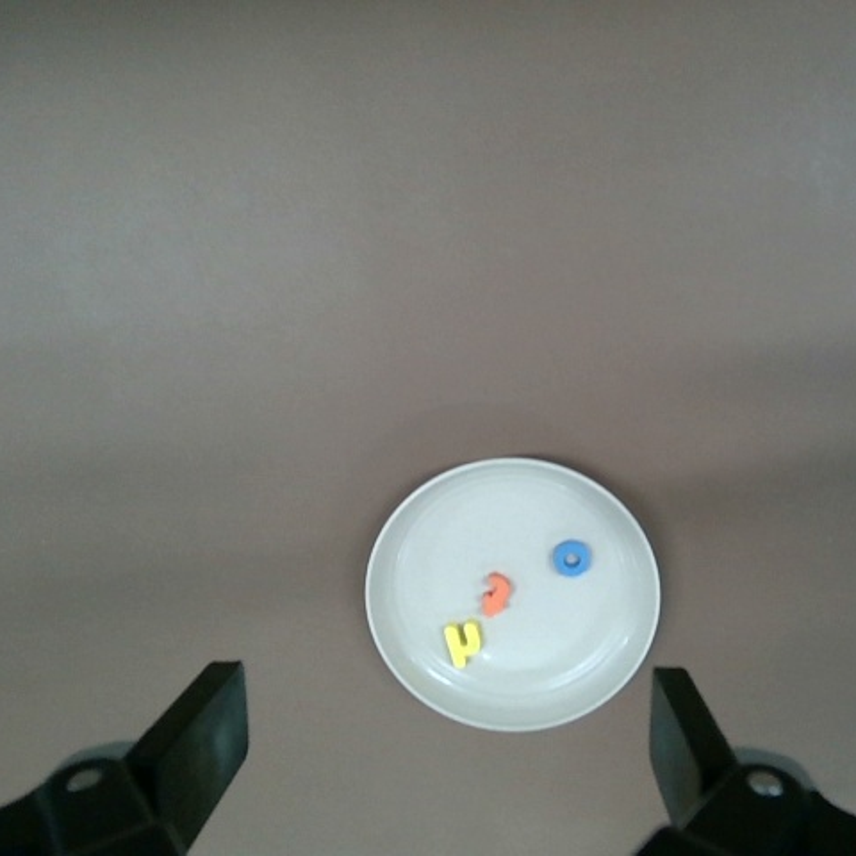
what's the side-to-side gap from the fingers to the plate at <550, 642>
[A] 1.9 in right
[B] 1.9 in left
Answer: [A] 1.9 in right
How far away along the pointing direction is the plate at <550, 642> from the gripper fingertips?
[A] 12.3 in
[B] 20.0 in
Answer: [A] 12.3 in
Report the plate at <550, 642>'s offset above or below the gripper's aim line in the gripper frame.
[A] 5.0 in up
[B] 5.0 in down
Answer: [B] 5.0 in down
